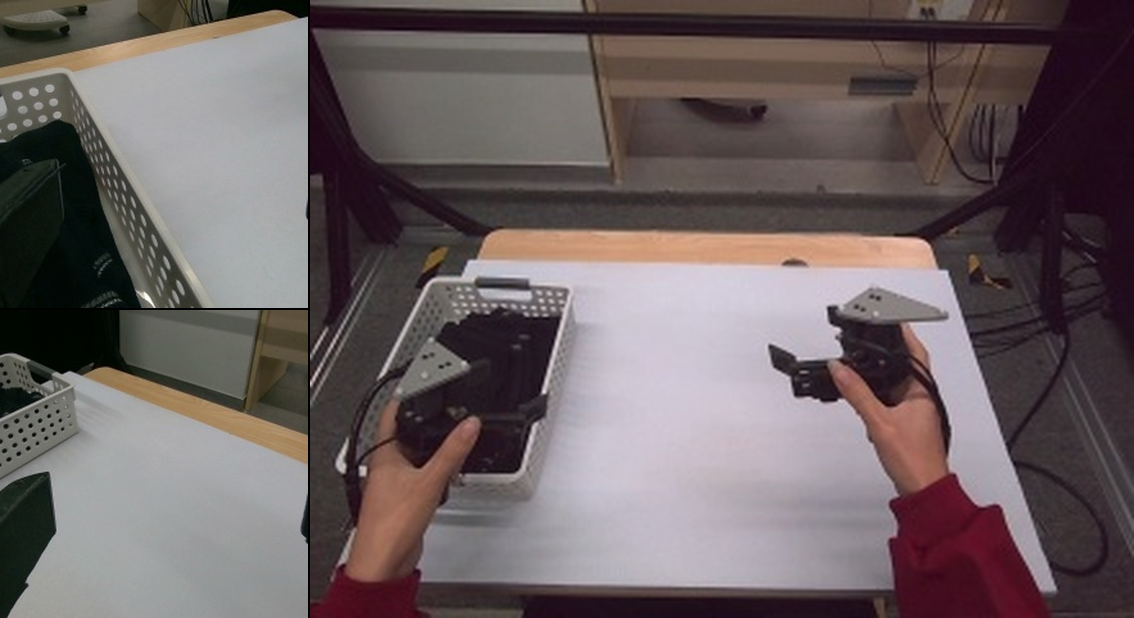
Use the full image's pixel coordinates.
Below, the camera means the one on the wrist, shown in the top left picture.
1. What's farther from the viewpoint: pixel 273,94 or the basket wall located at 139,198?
pixel 273,94
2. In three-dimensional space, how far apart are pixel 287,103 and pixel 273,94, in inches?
1.0
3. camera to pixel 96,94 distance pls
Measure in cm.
38.0
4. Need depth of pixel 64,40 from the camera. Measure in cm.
170.6
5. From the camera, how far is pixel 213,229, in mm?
251
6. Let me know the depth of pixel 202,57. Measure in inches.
18.1
